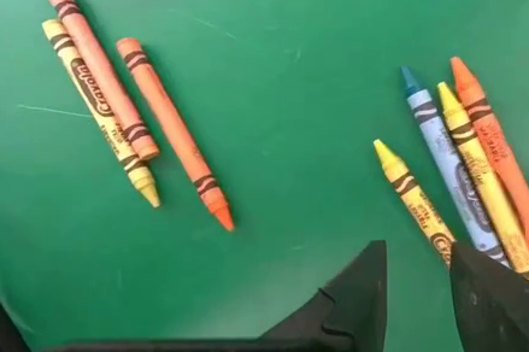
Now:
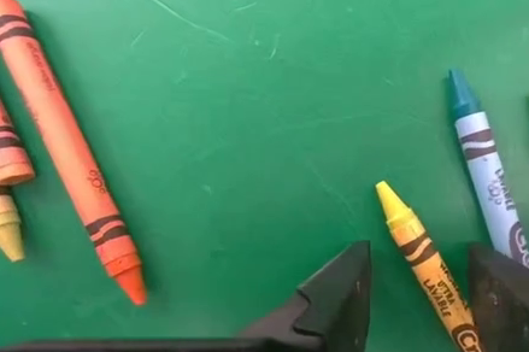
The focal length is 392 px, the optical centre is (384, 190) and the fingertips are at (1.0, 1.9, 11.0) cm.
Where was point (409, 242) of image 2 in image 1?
[397, 179]
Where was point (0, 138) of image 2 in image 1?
[138, 130]
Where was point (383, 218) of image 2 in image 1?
[380, 164]
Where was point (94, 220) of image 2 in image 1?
[198, 178]
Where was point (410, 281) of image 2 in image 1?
[399, 205]
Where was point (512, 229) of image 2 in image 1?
[457, 167]
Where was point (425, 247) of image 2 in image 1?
[408, 182]
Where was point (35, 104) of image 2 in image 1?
[156, 107]
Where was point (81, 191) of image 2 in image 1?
[188, 160]
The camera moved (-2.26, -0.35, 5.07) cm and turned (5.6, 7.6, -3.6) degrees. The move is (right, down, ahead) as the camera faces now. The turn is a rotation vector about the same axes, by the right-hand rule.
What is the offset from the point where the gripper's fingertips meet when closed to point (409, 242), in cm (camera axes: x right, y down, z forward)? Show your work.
Same point in image 1: (397, 179)
Lens distortion: small
With the camera's turn undone = (397, 179) rotated by (-5.6, -7.6, 3.6) degrees = (344, 217)
Disparity in x = 344 − 409 = -65 px
Pixels from centre = 344 − 384 = -40 px
Depth = (focal length × move right − pixels from centre × move ahead) ÷ disparity = (392 × (-2.26) − (-40) × 5.07) ÷ (-65) = (-885.92 − (-202.8)) ÷ (-65) = -683.12 ÷ (-65) = 10.5 cm
Right of the camera = (x − centre x) × depth ÷ focal length = (409 − 384) × 10.5 ÷ 392 = 0.7 cm
Down from the camera = (y − centre y) × depth ÷ focal length = (242 − 190) × 10.5 ÷ 392 = 1.4 cm
From the fingertips = (right, down, depth) − fingertips = (0.7, 1.4, 10.5) − (1.0, 1.9, 11.0) = (-0.3, -0.5, -0.5) cm
Is that point where the fingertips would close? yes
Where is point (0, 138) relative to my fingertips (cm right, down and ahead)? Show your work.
Same point in image 1: (138, 130)
Lens distortion: small
With the camera's turn undone = (138, 130) rotated by (-5.6, -7.6, 3.6) degrees = (66, 146)
Disparity in x = 66 − 0 = 66 px
Pixels from centre = 66 − 384 = -318 px
Depth = (focal length × move right − pixels from centre × move ahead) ÷ disparity = (392 × (-2.26) − (-318) × 5.07) ÷ 66 = (-885.92 − (-1612.26)) ÷ 66 = 726.34 ÷ 66 = 11.0 cm
Right of the camera = (x − centre x) × depth ÷ focal length = (0 − 384) × 11.0 ÷ 392 = -10.8 cm
Down from the camera = (y − centre y) × depth ÷ focal length = (138 − 190) × 11.0 ÷ 392 = -1.5 cm
From the fingertips = (right, down, depth) − fingertips = (-10.8, -1.5, 11.0) − (1.0, 1.9, 11.0) = (-11.8, -3.4, 0.0) cm
Is that point where the fingertips would close? no
